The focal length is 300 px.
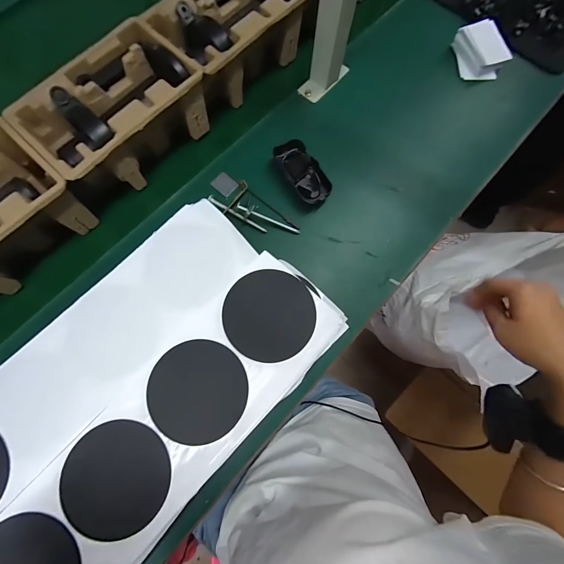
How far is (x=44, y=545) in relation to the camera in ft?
0.860

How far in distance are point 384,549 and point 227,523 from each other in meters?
0.311

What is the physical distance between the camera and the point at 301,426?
49.6 cm

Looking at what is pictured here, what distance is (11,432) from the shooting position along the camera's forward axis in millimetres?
288

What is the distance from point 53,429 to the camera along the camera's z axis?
11.26 inches

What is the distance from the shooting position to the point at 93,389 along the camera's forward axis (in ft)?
0.969

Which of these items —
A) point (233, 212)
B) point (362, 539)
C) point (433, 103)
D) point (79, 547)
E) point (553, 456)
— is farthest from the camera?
point (433, 103)

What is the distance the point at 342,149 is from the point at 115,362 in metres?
0.452

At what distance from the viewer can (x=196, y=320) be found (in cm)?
31.5

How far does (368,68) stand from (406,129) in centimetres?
13.2

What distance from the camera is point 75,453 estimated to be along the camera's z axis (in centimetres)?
27.8

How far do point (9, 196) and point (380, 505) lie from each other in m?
0.509

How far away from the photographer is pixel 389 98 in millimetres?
531

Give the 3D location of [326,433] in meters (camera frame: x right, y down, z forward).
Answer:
(0.067, 0.231, 0.464)

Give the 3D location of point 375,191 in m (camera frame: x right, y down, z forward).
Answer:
(0.150, -0.145, 0.486)

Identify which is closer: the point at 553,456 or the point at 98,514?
the point at 98,514

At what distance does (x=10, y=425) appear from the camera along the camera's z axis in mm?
288

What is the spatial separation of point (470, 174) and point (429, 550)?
47.7cm

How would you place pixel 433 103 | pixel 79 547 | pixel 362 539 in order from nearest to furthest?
pixel 362 539, pixel 79 547, pixel 433 103

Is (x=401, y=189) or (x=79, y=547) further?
(x=401, y=189)

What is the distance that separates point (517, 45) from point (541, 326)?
1.919ft

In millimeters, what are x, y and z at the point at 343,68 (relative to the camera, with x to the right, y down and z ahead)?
(107, -374, 532)

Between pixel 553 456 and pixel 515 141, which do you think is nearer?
pixel 553 456
